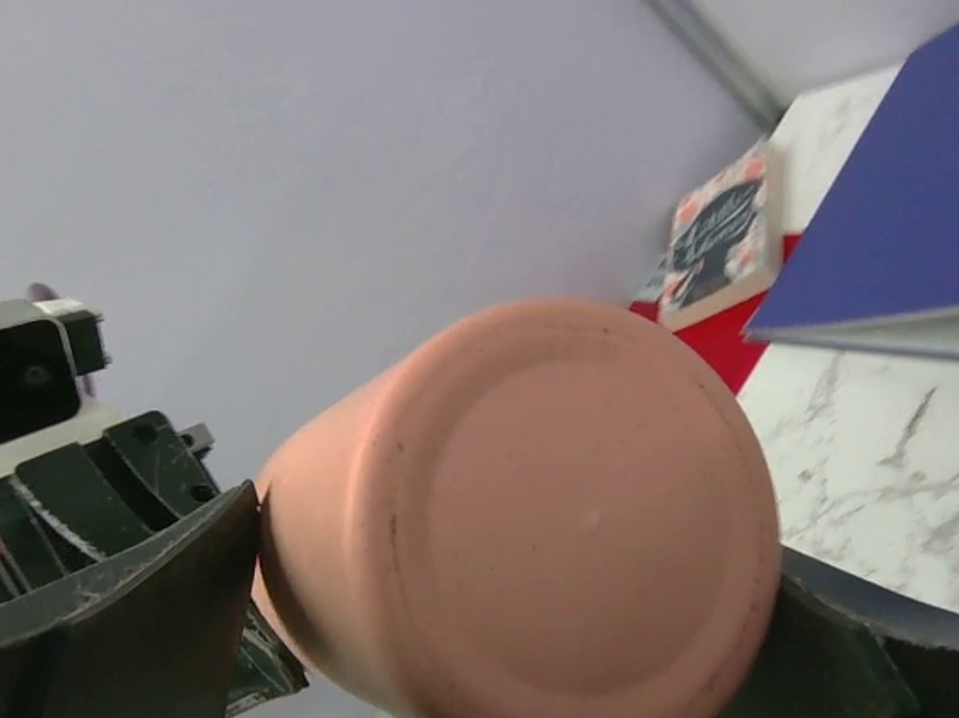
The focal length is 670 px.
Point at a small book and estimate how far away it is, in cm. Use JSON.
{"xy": [722, 260], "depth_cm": 67.0}
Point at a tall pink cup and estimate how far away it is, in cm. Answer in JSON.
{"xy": [520, 551], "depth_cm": 7.9}
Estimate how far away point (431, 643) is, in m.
0.076
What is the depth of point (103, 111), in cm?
59.6
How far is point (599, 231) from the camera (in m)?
0.785
